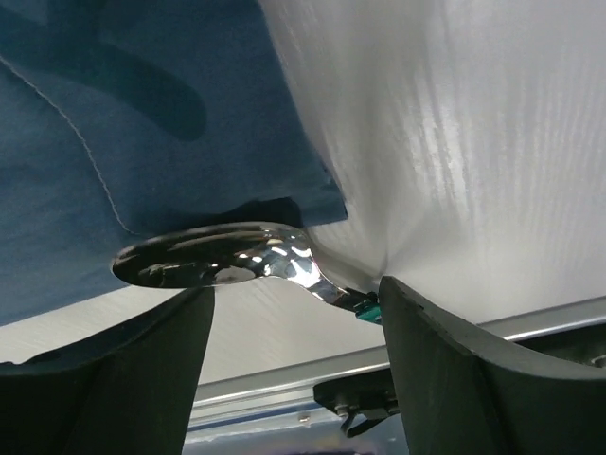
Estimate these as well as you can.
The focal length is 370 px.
Question: Would you need to slide right to line up with the cloth at (150, 123)? Write 1 for yes and 0 for no.
Answer: 0

Question: How much do the fingers need to go left or right to get in line with the spoon (inches)? Digits only. Count right as positive.
Answer: -0.8

